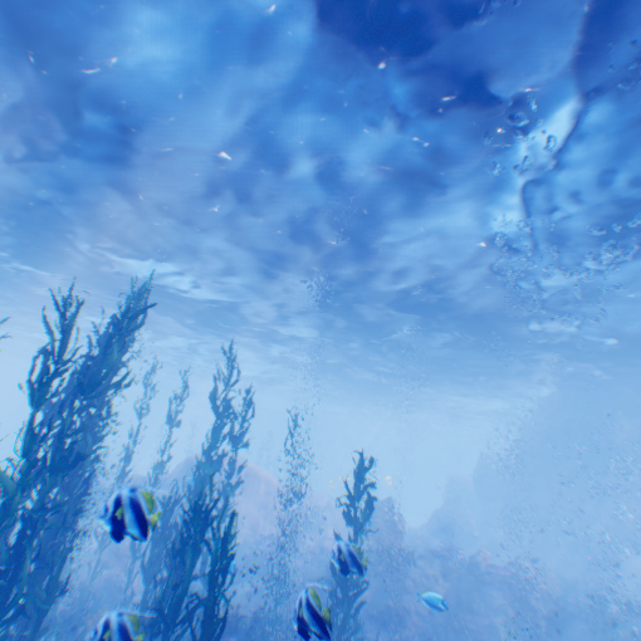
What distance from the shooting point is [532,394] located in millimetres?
31311

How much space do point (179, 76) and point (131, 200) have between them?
5.92m

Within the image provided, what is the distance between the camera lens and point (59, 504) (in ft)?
23.7

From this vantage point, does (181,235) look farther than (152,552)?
Yes

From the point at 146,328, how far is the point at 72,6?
23801 mm

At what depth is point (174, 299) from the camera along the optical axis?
21744 millimetres

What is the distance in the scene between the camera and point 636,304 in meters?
15.2

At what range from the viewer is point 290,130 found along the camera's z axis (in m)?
9.11

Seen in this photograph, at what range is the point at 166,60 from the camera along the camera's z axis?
7.75 metres

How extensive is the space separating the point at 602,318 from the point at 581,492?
655 inches

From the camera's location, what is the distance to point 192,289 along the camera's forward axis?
19911mm

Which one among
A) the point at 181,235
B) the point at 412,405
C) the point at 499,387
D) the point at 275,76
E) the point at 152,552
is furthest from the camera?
the point at 412,405

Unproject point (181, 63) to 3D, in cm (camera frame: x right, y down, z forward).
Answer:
(-283, -524, 776)

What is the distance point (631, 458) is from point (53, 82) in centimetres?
3217

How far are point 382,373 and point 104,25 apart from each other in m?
27.9

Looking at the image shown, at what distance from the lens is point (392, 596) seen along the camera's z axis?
16.1 metres

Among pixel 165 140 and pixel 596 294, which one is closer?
pixel 165 140

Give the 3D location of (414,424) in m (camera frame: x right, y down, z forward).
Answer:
(13.42, 14.66, 59.38)

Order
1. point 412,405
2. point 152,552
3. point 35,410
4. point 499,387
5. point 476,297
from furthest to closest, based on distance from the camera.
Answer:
point 412,405, point 499,387, point 476,297, point 152,552, point 35,410

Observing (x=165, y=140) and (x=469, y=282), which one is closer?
(x=165, y=140)

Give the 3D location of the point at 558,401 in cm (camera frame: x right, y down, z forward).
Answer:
(1694, 564, 2948)

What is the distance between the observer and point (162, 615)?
7155 mm

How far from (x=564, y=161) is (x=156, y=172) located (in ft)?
34.8
